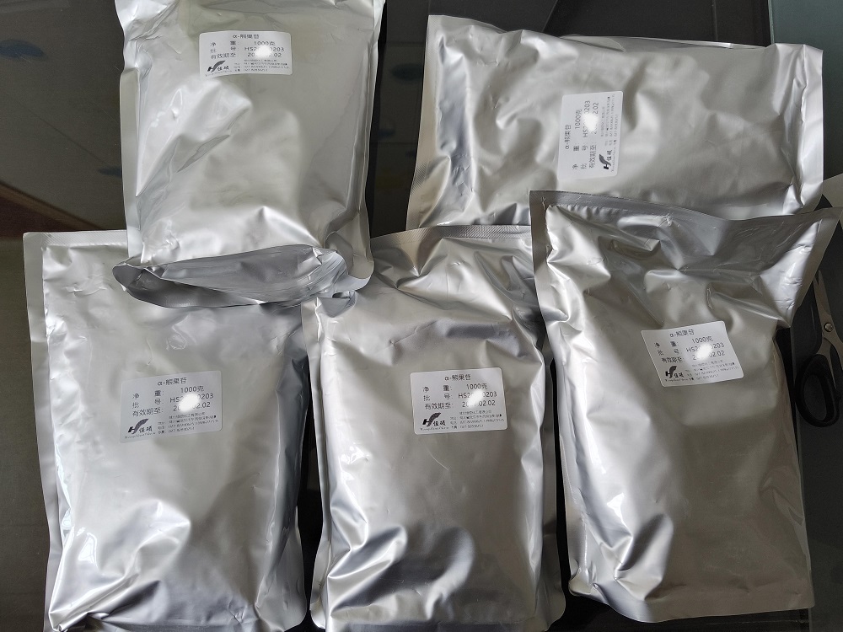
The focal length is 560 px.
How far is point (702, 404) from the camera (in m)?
0.375
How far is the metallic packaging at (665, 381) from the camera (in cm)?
40.5
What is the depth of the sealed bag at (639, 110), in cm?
41.5
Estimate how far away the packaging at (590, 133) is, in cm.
41.5
